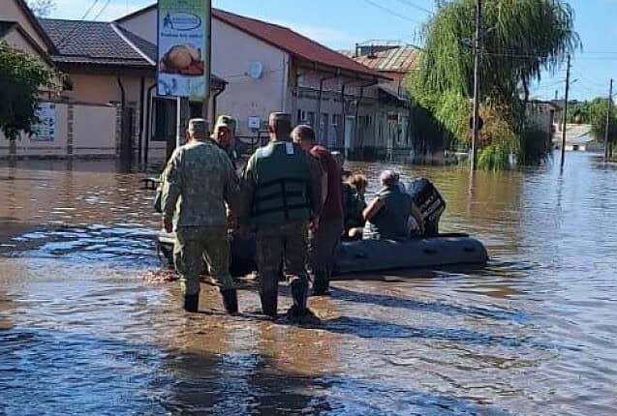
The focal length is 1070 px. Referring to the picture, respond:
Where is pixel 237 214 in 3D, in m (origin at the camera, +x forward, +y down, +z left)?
(9.27, 0.05, 0.61)

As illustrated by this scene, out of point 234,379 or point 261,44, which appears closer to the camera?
point 234,379

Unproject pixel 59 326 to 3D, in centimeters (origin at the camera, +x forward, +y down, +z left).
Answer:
(885, 97, 204)

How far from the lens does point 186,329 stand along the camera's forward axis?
8841 millimetres

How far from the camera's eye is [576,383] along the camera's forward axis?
765 centimetres

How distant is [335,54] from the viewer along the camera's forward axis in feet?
208

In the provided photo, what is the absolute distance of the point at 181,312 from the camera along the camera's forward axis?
9524 mm

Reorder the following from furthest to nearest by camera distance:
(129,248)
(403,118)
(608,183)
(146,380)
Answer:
1. (403,118)
2. (608,183)
3. (129,248)
4. (146,380)

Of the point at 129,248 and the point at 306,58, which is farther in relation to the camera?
the point at 306,58

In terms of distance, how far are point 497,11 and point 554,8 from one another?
3.12 metres

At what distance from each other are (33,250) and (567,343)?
713 centimetres

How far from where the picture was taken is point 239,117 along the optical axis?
163ft

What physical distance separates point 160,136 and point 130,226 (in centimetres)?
2678

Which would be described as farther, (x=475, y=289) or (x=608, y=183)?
(x=608, y=183)

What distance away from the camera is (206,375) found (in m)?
7.33

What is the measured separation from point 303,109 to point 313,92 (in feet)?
5.63

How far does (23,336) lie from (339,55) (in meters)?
56.8

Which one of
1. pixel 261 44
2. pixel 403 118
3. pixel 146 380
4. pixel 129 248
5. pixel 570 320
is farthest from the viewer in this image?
pixel 403 118

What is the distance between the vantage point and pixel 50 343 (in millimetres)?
8167

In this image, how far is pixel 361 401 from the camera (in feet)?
22.7

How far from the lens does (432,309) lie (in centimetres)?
1053

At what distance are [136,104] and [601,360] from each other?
34502 mm

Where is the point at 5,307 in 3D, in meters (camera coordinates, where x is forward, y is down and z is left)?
(9.62, 0.88, 2.70)
